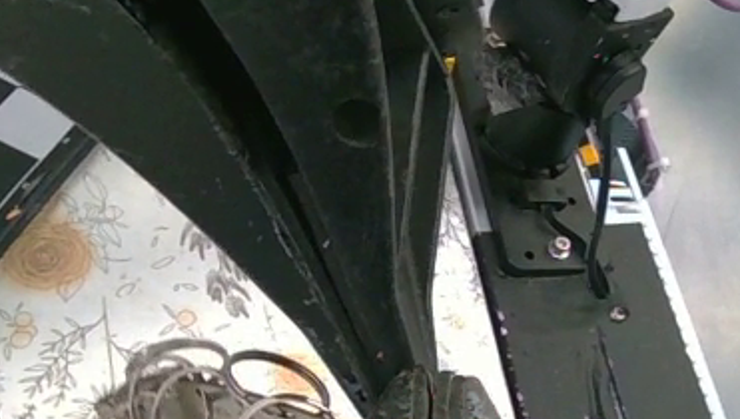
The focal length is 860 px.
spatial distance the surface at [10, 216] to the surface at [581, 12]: 12 in
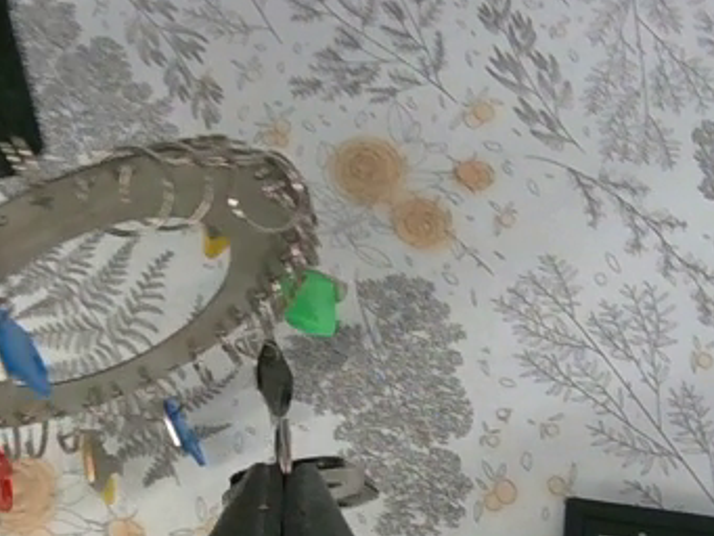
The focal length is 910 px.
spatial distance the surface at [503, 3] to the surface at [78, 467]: 13 in
